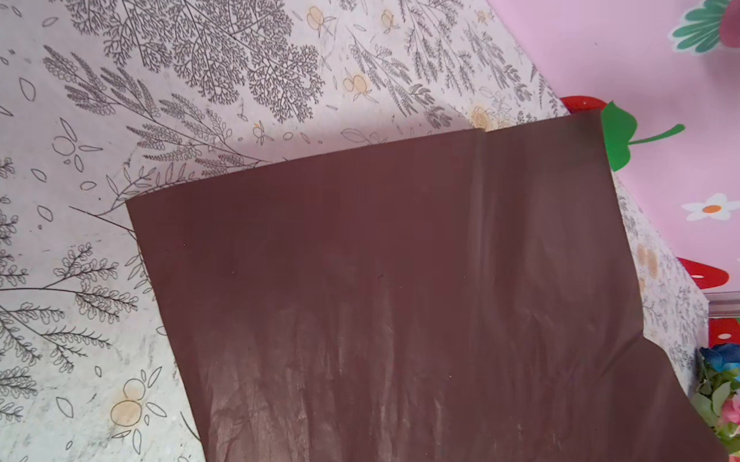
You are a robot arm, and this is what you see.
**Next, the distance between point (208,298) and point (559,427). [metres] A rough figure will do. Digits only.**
0.36

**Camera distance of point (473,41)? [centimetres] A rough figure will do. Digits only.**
39

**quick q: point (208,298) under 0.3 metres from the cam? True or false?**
True

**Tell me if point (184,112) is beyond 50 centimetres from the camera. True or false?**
False

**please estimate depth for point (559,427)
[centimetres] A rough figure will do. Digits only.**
38

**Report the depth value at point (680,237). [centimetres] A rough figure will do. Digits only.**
69

